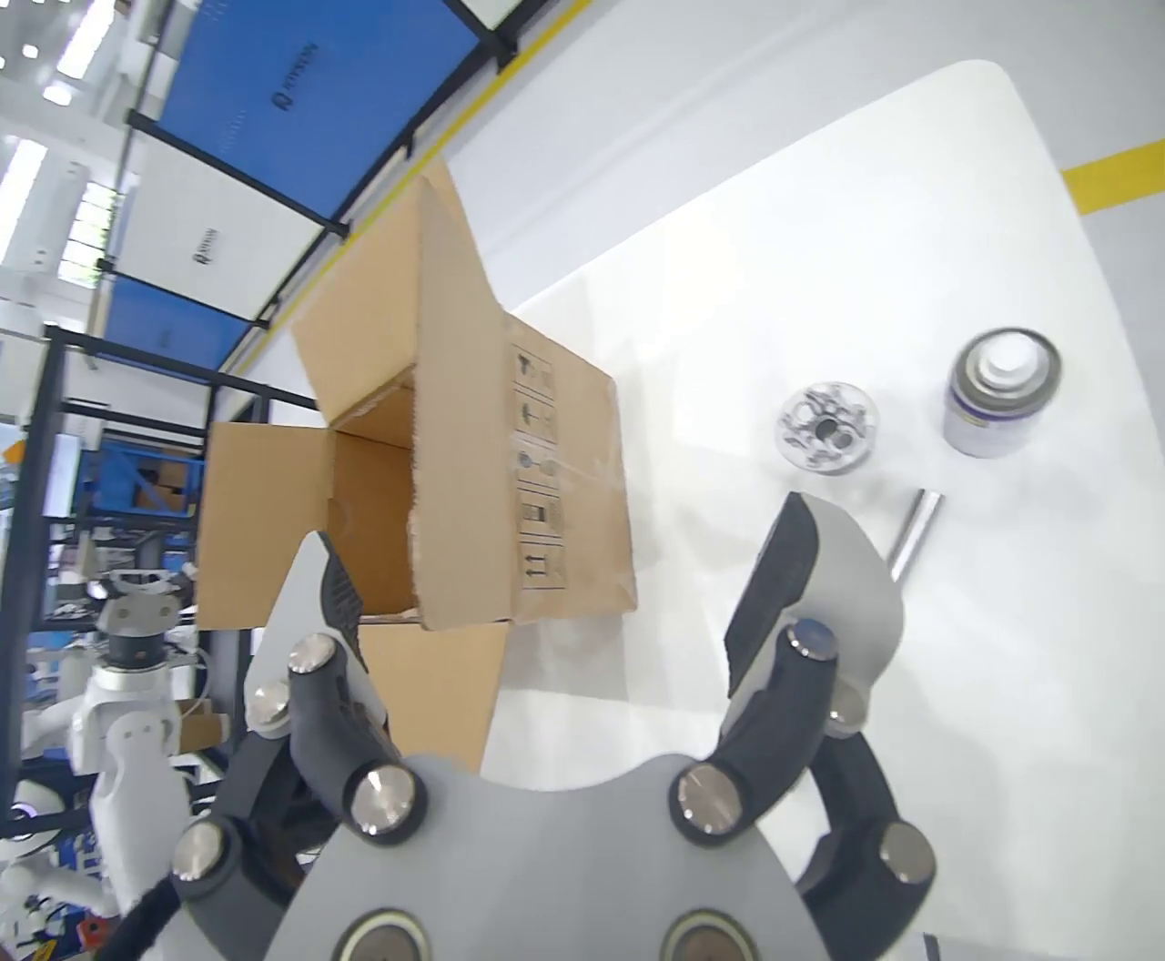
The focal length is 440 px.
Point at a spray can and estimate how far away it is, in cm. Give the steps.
Location: (1005, 379)
Endpoints: (953, 369), (1040, 412)
Apparent size = sqrt((1040 - 953)^2 + (412 - 369)^2) = 97 px
Real size ≈ 4.1 cm
Depth = focal length * real size / apparent size = 440 * 4.1 / 97 = 18.6 cm
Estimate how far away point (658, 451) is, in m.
0.418
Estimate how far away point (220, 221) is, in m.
2.494
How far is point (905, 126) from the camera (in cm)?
30.8
